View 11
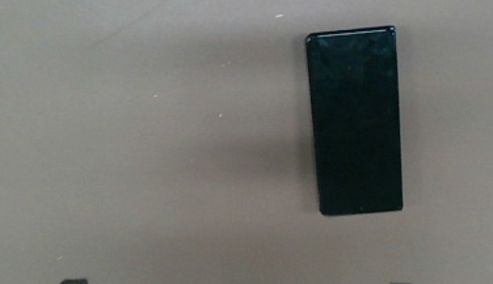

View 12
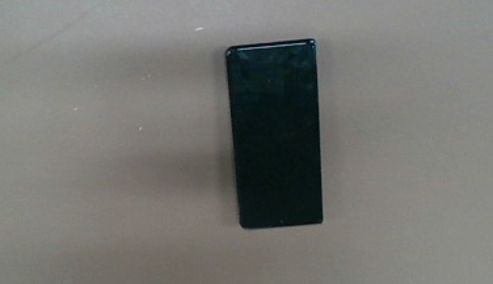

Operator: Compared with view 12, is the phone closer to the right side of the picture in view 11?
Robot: Yes.
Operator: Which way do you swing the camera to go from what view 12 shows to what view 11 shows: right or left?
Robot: Left.
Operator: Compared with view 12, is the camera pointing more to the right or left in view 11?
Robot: Left.
